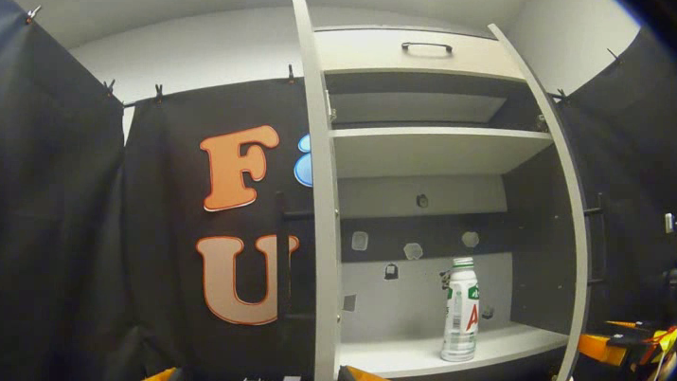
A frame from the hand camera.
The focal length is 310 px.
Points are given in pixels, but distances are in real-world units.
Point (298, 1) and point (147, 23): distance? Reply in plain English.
In the real scene, point (298, 1) and point (147, 23) are separated by 248.9 centimetres, point to point.
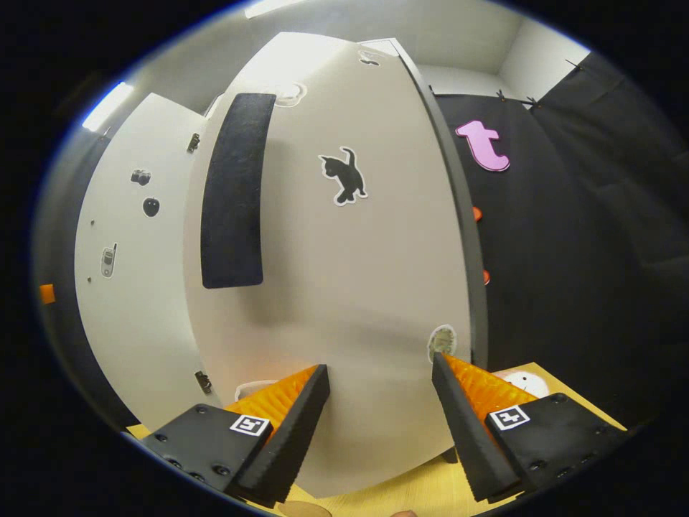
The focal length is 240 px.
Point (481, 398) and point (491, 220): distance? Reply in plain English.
In the real scene, point (481, 398) and point (491, 220) are separated by 75.1 centimetres, point to point.
